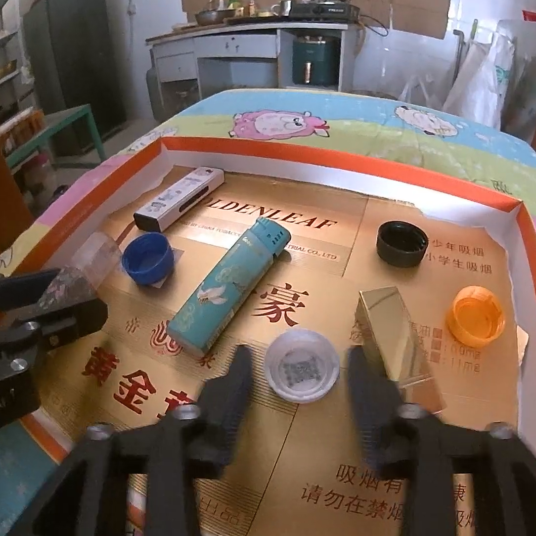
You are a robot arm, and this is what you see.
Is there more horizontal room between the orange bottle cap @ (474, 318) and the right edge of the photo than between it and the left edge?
no
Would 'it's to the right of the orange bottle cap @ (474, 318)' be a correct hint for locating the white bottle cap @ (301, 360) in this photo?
no
